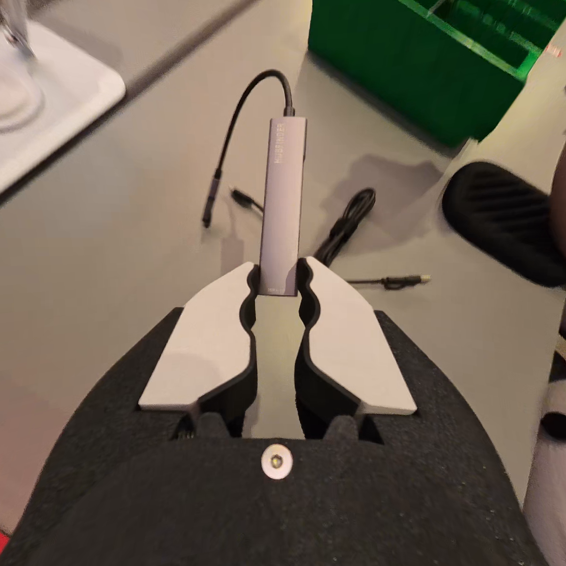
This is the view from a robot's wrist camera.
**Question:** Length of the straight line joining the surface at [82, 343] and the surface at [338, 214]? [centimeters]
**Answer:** I get 29.2cm.

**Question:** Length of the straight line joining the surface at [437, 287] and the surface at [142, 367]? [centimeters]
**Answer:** I get 31.8cm.

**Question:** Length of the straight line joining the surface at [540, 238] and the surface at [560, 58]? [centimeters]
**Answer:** I get 44.4cm.

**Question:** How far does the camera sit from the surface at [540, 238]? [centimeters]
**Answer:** About 32.1cm from the camera.

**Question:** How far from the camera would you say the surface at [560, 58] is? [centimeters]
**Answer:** Roughly 48.2cm.

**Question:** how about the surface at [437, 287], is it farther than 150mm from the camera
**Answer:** Yes.

